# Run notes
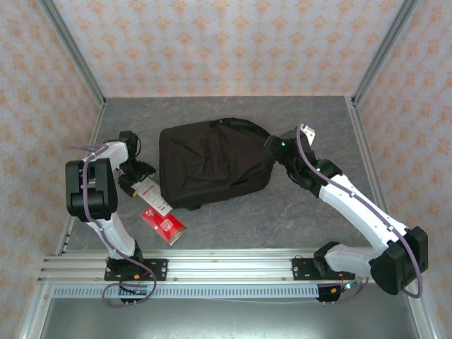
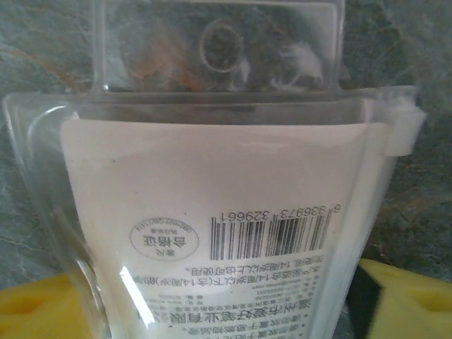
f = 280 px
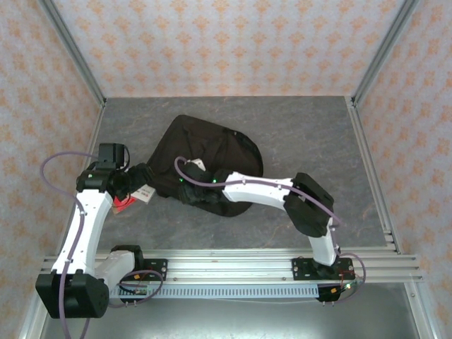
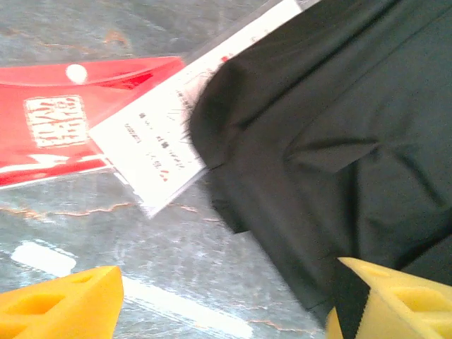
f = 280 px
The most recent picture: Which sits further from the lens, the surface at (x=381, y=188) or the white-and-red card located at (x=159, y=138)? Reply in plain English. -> Farther: the surface at (x=381, y=188)
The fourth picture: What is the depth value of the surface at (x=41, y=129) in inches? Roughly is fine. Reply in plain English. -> Roughly 8in.
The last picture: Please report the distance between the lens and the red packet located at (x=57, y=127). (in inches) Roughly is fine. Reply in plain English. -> 8in, roughly.
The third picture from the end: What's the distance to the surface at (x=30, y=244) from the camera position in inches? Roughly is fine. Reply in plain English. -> The camera is 3in from the surface at (x=30, y=244).
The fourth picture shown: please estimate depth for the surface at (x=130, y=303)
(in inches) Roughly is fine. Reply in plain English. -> The surface at (x=130, y=303) sits about 9in away.
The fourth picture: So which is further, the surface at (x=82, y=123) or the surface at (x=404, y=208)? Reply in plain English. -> The surface at (x=404, y=208), by depth.
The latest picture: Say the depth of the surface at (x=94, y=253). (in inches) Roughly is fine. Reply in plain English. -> 9in, roughly.
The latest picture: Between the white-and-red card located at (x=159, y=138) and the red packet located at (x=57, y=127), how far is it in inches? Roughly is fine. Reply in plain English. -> I get 3in.
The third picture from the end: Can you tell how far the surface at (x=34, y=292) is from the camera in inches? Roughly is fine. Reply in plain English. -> Close to 3in.
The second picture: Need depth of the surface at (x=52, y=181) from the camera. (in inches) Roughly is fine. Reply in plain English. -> About 3in from the camera.
